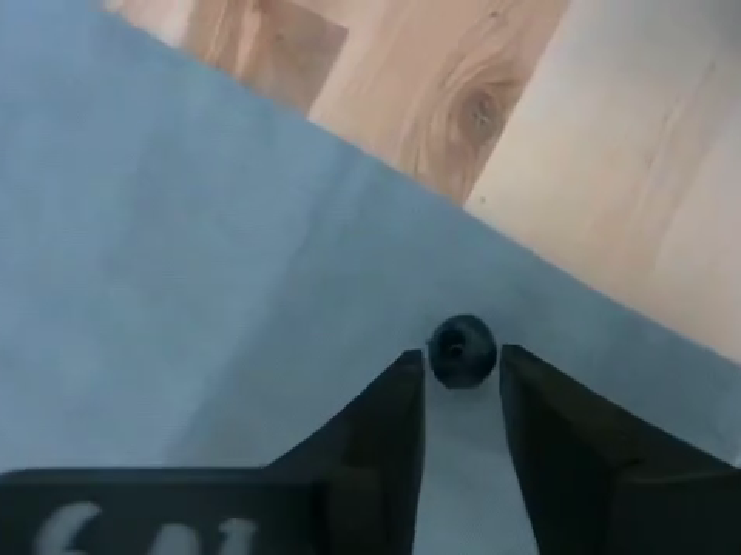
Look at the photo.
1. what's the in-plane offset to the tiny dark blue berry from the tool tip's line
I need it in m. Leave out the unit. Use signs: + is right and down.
[0.000, -0.003]
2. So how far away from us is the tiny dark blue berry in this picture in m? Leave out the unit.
0.113
